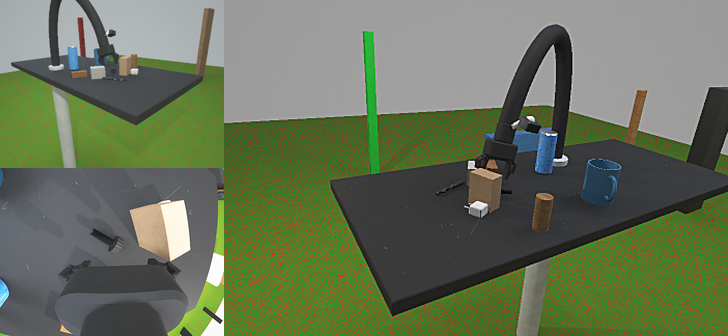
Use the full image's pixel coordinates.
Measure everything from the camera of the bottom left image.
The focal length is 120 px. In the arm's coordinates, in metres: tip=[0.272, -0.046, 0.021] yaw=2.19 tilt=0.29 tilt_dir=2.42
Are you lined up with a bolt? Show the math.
Bolt: at (112, 243)
Going straight down, the gripper lands at: (111, 254)
Offset right in the picture ~ -0.002 m
Offset up in the picture ~ 0.025 m
Picture right, in the arm's axes = (cos(yaw), sin(yaw)) = (cos(2.19), sin(2.19)) = (-0.580, 0.814)
Picture up, in the arm's axes = (-sin(yaw), cos(yaw)) = (-0.814, -0.580)
Move = offset right * picture right + offset up * picture up = -0.002 * (-0.580, 0.814) + 0.025 * (-0.814, -0.580) = (-0.019, -0.016) m
Goal = tip + move = (0.272, -0.046) + (-0.019, -0.016) = (0.253, -0.062) m
Distance to move = sqrt((-0.019)**2 + (-0.016)**2) = 0.025 m
Lined up (within 0.02 m)? 0.025 >= 0.02, so no
